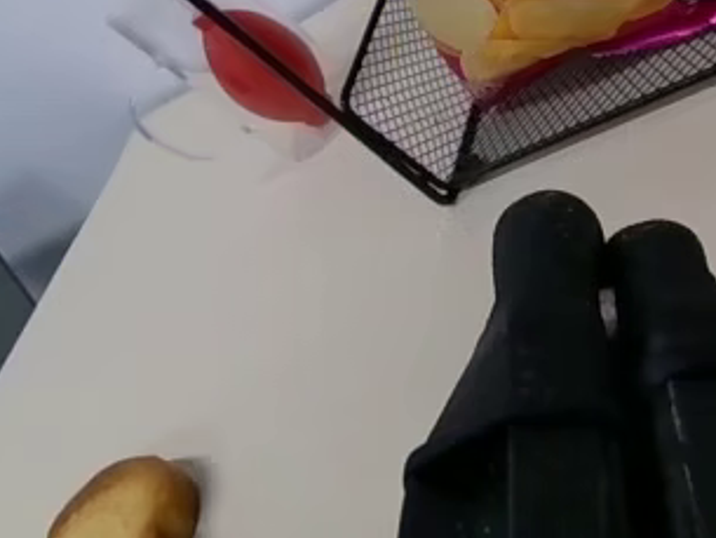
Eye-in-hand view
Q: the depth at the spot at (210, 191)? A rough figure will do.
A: 63 centimeters.
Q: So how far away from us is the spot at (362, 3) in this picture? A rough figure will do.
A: 60 centimeters.
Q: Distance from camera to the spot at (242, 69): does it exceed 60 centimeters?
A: No.
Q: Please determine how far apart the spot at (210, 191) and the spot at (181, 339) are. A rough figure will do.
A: 13 centimeters.
